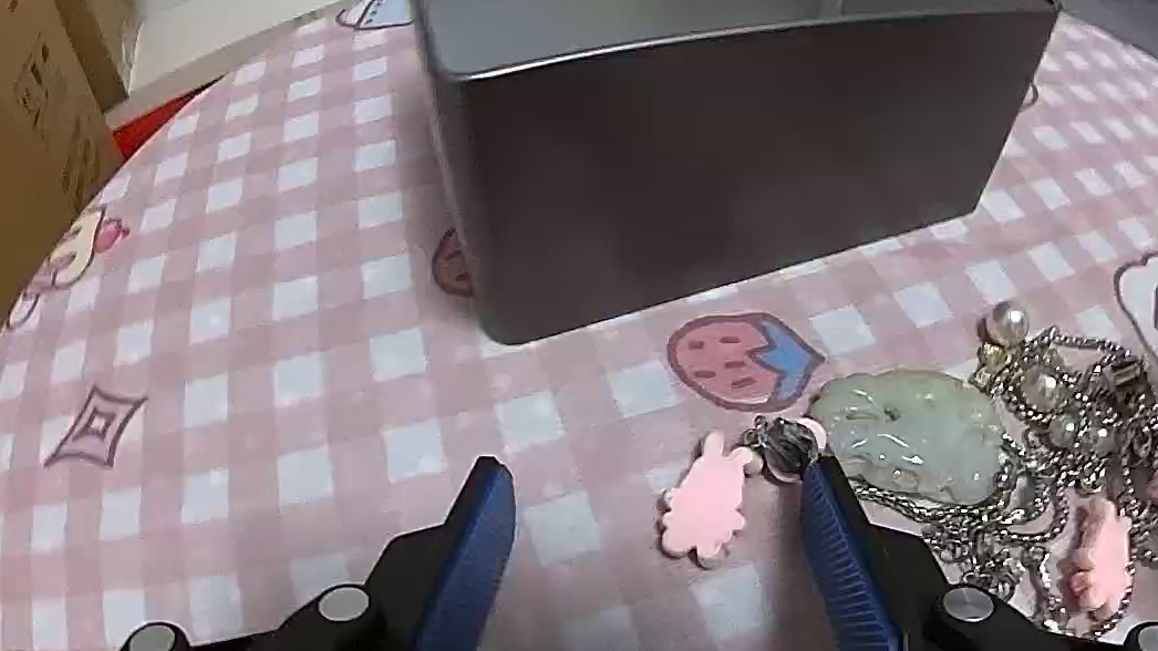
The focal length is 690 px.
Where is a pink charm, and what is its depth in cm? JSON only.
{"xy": [699, 520], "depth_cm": 12.1}
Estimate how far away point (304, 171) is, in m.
0.18
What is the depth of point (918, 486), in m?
0.13
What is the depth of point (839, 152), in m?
0.14
